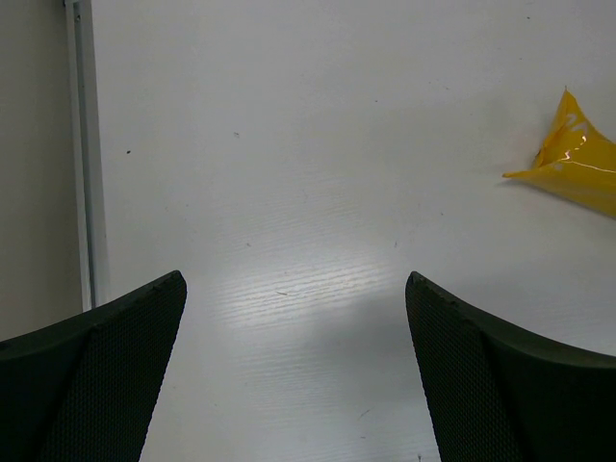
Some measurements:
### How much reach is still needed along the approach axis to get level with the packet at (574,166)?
Approximately 162 mm

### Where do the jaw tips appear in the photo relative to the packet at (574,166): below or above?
Below

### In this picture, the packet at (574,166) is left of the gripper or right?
Right

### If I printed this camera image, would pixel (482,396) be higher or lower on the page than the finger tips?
Lower

